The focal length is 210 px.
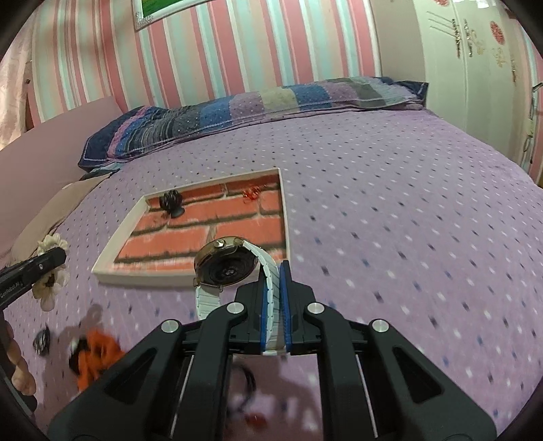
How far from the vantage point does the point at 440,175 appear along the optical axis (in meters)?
0.35

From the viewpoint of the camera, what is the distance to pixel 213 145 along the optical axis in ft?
2.56

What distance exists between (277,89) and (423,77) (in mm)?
899

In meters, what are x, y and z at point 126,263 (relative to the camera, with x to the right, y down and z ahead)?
(-0.261, 0.087, 0.305)

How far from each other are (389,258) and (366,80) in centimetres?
133.9

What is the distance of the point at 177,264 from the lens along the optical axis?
0.29 meters

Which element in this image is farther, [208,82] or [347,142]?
[208,82]

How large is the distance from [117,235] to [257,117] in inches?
32.11

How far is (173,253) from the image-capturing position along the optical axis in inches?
12.20

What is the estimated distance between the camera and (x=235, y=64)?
1.27 meters

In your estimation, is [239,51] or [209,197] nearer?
[209,197]

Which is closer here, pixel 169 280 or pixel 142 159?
pixel 169 280

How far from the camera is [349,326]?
0.06 meters

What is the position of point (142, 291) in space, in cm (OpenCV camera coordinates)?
(-18.9, 11.2, 25.2)

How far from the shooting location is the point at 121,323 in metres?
0.21

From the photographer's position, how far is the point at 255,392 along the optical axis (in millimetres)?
137

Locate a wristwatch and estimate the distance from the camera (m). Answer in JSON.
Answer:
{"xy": [227, 268], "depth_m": 0.133}

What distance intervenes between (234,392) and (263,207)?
291mm
